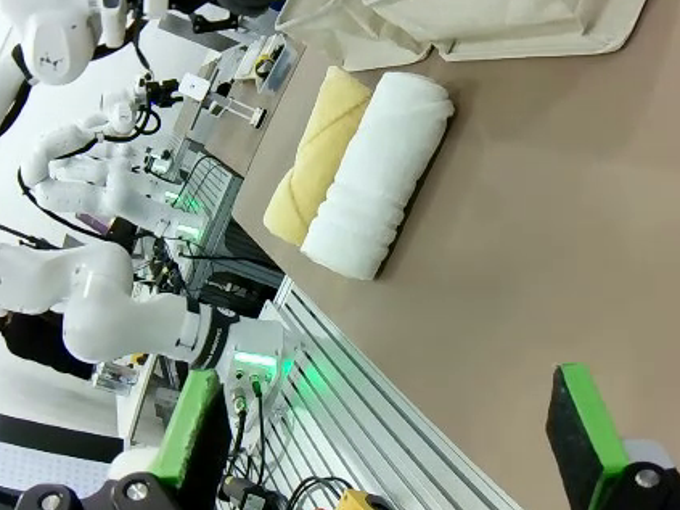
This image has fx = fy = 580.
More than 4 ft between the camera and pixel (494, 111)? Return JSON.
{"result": false}
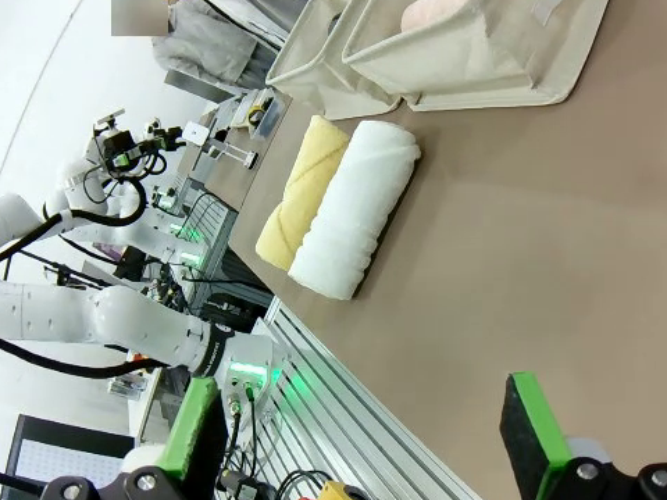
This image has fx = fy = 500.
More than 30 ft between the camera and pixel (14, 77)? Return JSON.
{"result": false}
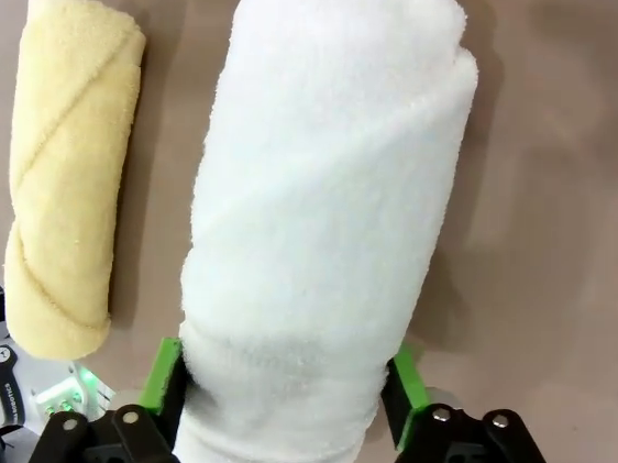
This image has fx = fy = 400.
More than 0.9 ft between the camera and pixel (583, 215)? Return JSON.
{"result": false}
